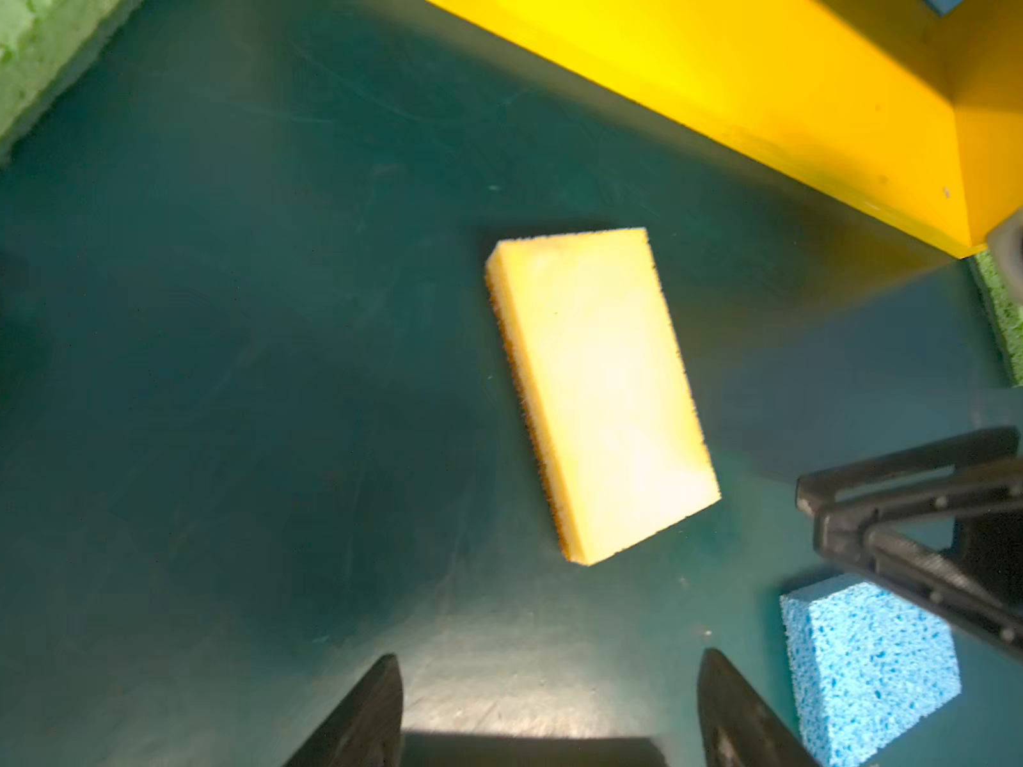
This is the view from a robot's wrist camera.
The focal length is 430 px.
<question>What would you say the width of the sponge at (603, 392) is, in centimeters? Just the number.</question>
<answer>6.8</answer>
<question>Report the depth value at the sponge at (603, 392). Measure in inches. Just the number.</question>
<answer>6.4</answer>
